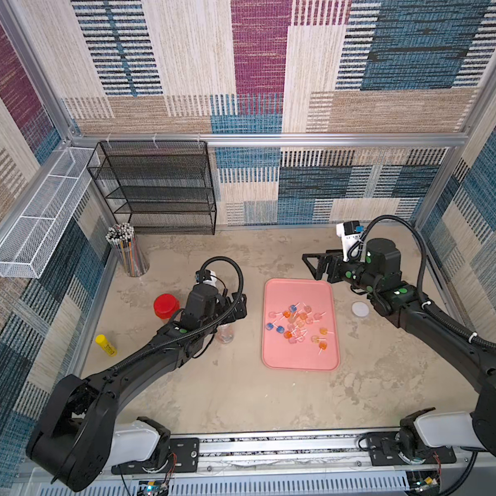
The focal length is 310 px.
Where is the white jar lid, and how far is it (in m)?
(358, 308), 0.998 m
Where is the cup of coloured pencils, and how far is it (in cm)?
(123, 235), 95.9 cm
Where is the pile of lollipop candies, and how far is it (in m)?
(297, 323), 0.968 m
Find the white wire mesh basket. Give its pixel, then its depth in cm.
(67, 178), 89.2 cm
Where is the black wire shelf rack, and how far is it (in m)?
(155, 187), 1.125 m
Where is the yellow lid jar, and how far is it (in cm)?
(101, 339), 84.6 cm
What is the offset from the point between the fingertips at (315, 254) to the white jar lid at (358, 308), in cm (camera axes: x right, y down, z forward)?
17.2, 17.1, 17.5
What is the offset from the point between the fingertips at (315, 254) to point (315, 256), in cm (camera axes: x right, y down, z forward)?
-1.3, 0.5, -8.2
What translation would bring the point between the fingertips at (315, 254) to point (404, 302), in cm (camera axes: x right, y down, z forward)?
12.7, 9.2, -22.5
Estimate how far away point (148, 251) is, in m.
1.172
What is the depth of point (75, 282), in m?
0.989
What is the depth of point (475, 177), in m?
0.945
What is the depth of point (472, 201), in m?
0.959
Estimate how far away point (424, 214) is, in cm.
122.0
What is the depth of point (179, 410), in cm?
81.9
